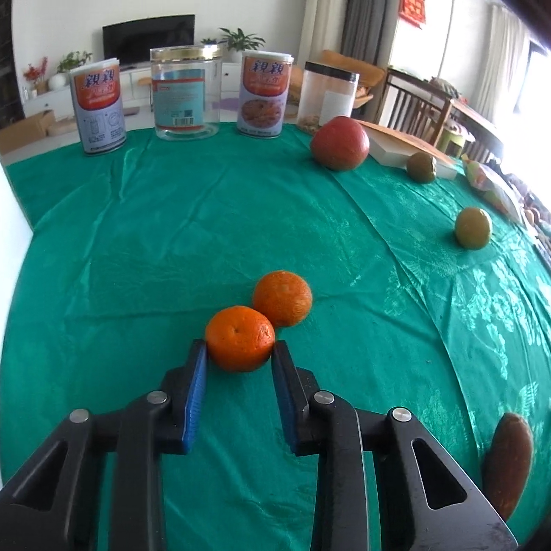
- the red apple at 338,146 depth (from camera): 23 cm
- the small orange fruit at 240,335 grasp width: 3 cm
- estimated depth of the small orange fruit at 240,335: 11 cm
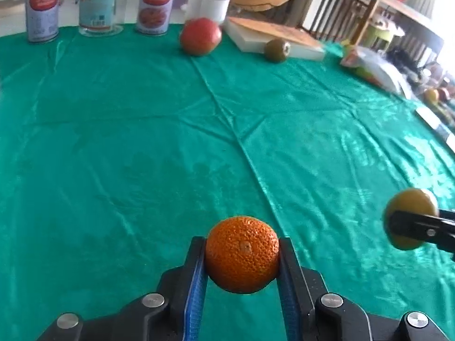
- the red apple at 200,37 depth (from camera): 42 cm
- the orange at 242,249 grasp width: 3 cm
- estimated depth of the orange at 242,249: 11 cm
